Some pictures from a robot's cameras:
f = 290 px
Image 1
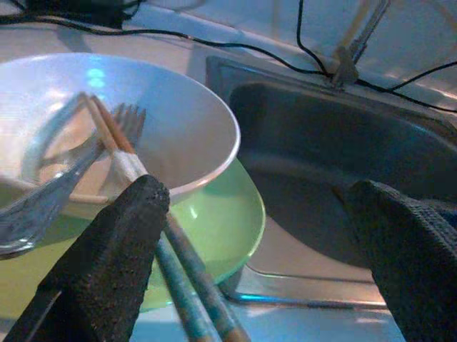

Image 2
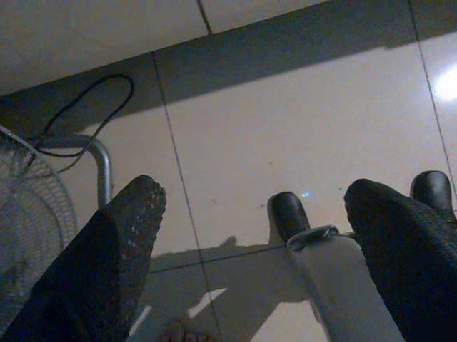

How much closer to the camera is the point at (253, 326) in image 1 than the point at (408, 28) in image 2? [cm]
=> 42.0 cm.
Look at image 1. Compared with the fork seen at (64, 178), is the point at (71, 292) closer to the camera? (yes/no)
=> Yes.
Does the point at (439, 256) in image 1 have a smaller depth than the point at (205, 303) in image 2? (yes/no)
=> Yes.
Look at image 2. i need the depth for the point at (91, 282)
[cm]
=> 6.0 cm.
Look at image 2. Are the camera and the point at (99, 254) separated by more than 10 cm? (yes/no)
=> No.
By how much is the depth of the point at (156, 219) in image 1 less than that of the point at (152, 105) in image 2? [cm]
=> 57.7 cm.
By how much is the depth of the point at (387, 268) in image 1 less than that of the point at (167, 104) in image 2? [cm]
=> 58.6 cm.
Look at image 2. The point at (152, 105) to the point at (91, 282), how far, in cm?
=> 65.0 cm.
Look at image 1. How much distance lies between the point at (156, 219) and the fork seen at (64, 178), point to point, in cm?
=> 6.1 cm.
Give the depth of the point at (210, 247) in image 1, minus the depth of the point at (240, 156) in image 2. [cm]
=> -45.4 cm.
